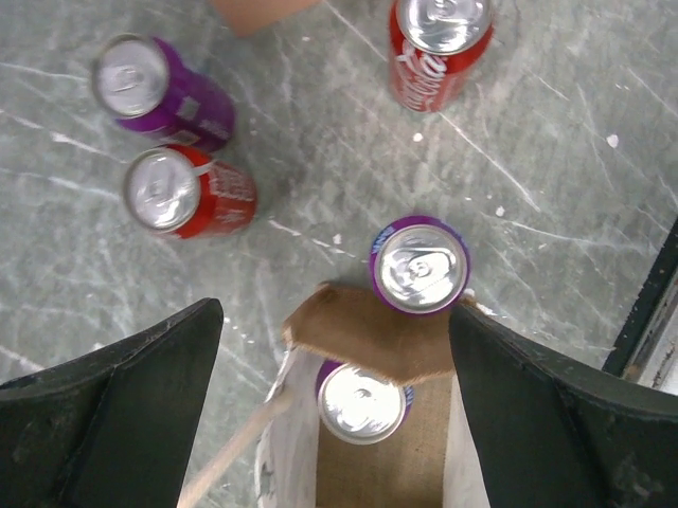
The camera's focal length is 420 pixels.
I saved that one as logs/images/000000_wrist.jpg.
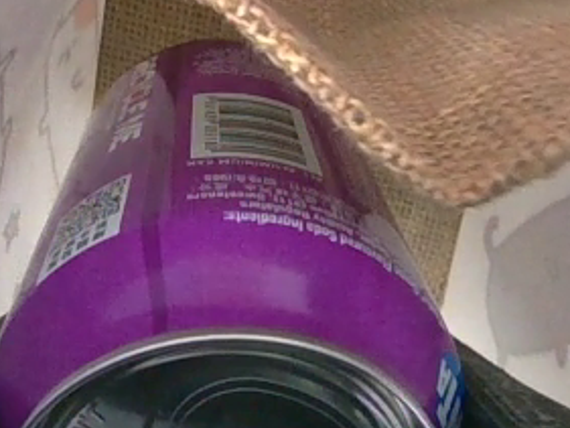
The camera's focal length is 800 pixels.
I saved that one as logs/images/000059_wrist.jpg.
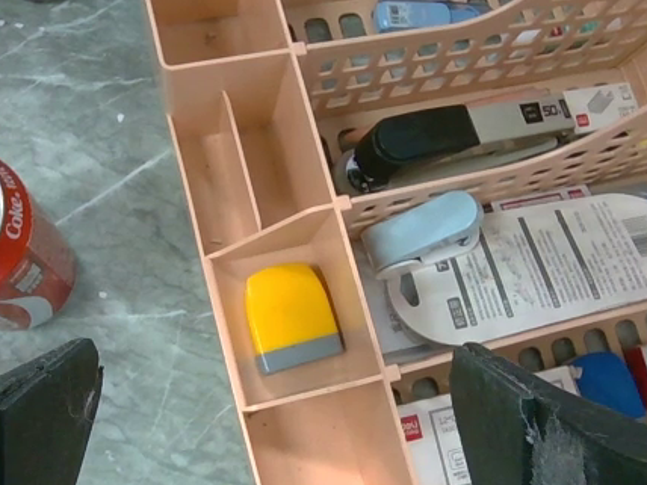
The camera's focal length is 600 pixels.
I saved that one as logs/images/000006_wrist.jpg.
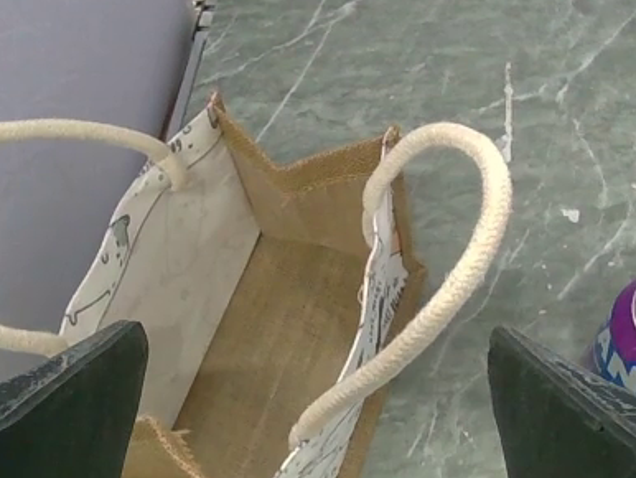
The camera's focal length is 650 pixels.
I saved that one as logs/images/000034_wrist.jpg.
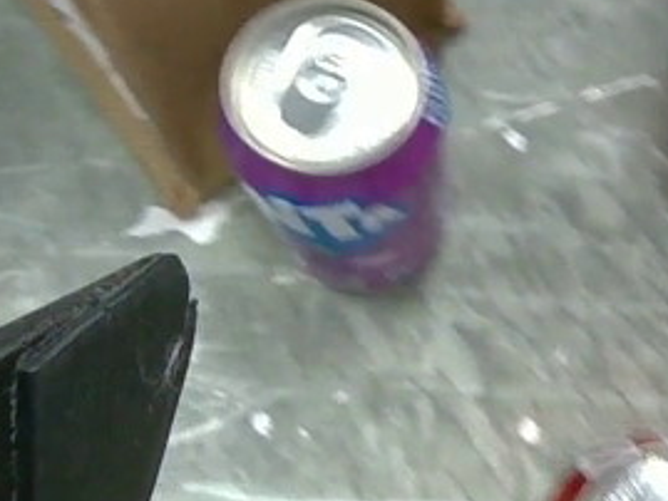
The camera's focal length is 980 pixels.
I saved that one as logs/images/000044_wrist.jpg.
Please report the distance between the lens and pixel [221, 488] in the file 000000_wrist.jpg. 400 millimetres
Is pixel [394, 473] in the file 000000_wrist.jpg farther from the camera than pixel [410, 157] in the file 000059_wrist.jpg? yes
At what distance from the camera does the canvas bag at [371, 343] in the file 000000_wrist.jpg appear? 261 millimetres
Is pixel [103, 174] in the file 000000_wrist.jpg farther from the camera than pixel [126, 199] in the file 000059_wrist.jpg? yes
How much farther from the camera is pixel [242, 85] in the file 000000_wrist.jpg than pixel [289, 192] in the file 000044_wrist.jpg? 97 millimetres
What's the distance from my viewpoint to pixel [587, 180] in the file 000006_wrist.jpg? 381 millimetres
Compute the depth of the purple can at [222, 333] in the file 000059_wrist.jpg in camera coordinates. 82 millimetres
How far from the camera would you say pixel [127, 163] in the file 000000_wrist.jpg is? 387 millimetres
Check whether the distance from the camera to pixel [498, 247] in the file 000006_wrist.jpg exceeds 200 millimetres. yes
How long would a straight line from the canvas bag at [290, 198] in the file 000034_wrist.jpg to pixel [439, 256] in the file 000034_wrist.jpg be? 151 millimetres
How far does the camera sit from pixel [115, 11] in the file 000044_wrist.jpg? 269 millimetres
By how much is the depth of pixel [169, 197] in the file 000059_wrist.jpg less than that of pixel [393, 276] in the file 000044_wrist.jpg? 252 millimetres
